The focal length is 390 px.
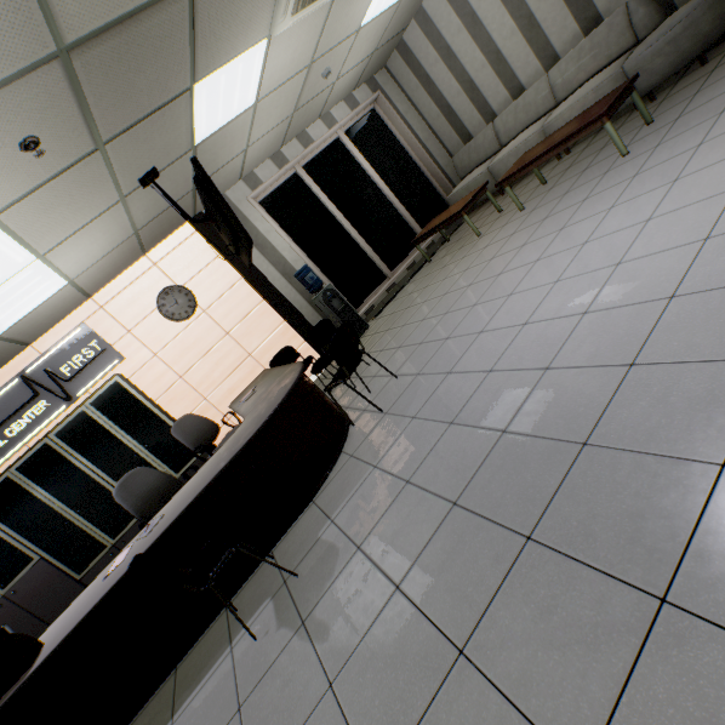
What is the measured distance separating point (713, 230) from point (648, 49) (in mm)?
4007

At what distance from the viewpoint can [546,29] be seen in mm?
5714

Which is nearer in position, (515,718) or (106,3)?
(515,718)

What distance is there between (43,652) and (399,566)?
265cm

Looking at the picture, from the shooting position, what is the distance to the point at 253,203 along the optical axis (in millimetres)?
6660

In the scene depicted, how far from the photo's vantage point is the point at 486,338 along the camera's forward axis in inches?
128

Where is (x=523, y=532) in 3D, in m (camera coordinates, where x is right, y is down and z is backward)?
(0.68, 0.72, -1.63)

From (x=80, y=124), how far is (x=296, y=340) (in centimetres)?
431

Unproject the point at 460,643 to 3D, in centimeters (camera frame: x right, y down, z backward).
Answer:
(37, 107, -147)

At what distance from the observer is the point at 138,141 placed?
3.58 meters

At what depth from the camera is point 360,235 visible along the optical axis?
25.1 feet

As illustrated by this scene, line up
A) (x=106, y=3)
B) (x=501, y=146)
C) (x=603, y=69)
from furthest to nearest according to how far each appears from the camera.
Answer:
1. (x=501, y=146)
2. (x=603, y=69)
3. (x=106, y=3)

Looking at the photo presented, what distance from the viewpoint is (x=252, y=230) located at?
6.66m

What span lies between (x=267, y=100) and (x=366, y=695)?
233 inches

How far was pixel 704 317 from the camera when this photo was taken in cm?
181

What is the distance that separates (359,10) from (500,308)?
4396mm

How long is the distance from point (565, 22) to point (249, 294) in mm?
6100

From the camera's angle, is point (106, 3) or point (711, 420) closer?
point (711, 420)

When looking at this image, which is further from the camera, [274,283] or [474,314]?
[274,283]

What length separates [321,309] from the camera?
687 cm

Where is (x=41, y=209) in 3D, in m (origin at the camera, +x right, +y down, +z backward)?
(-2.73, -1.31, -3.29)

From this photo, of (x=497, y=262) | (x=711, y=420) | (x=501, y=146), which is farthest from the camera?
(x=501, y=146)

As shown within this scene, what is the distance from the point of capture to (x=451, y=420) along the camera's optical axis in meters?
2.70
